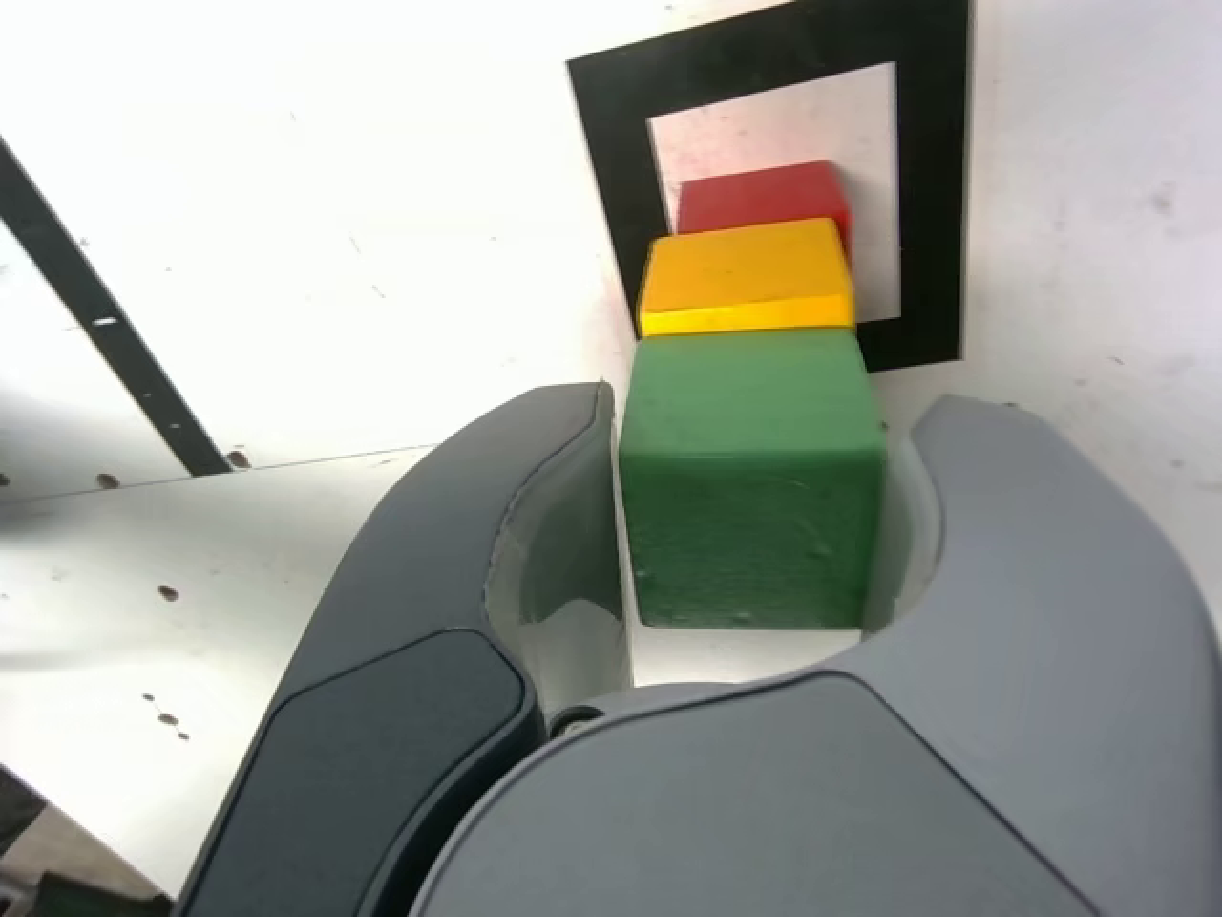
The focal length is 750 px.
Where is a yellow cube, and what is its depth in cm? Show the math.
Position in the image: (747, 277)
Endpoints: (644, 281), (848, 273)
Size in the image = √((848 - 644)² + (281 - 273)²) = 204 px
Real size ≈ 4.0 cm
Distance from the camera = focal length × real size / size in the image = 750 × 4.0 / 204 = 14.7 cm
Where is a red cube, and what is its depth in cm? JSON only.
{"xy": [764, 197], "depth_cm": 18.5}
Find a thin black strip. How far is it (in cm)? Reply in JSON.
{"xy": [96, 318], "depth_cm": 25.5}
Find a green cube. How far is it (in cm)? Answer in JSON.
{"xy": [751, 478], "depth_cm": 10.8}
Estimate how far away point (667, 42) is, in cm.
18.5
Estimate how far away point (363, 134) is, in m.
0.207
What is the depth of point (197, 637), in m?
0.364
